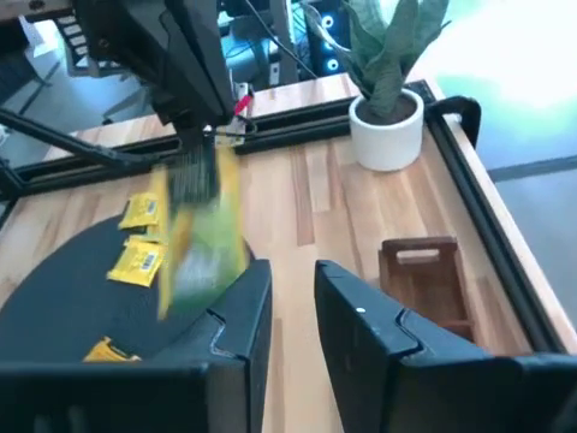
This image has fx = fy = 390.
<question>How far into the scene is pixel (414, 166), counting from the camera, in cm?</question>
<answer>55.0 cm.</answer>
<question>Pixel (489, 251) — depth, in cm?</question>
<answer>43.4 cm.</answer>
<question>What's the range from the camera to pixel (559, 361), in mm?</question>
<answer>38 mm.</answer>
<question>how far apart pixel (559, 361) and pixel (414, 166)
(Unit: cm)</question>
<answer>53.9 cm.</answer>
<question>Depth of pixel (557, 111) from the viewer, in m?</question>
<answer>1.740 m.</answer>
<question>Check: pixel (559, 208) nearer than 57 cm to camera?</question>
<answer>No.</answer>
